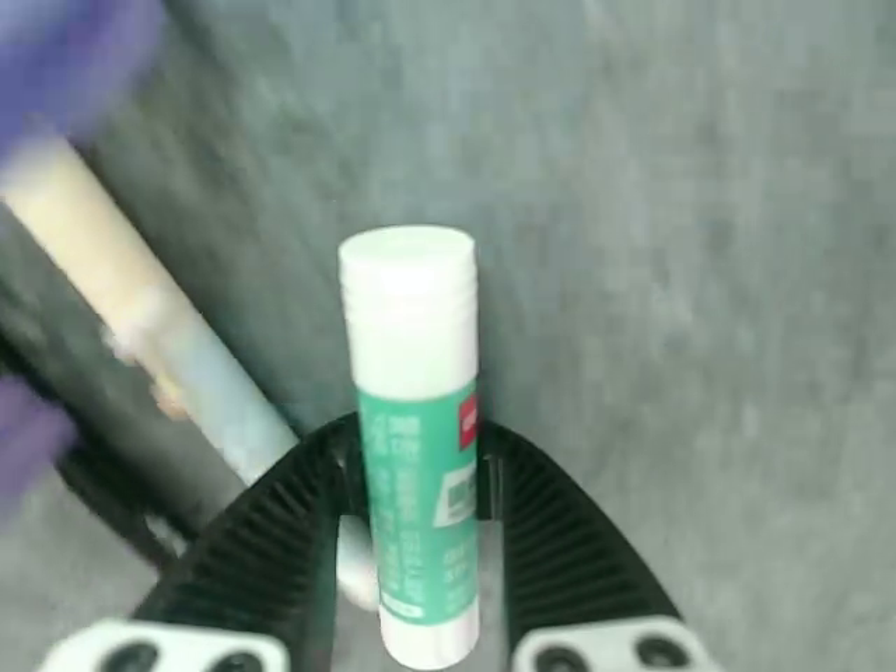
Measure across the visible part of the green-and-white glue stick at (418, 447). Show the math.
Real size ≈ 2.0 cm
Endpoints: (362, 452), (477, 443)
Size in the image = √((477 − 362)² + (452 − 443)²) = 115 px
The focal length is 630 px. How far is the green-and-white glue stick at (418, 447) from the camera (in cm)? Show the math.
Depth = focal length × real size ÷ size in the image = 630 × 2.0 ÷ 115 = 11.0 cm
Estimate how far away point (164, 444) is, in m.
0.125
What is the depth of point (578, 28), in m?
0.085
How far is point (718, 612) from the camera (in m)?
0.143
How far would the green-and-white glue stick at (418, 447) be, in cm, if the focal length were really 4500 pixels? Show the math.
Depth = focal length × real size ÷ size in the image = 4500 × 2.0 ÷ 115 = 78.3 cm
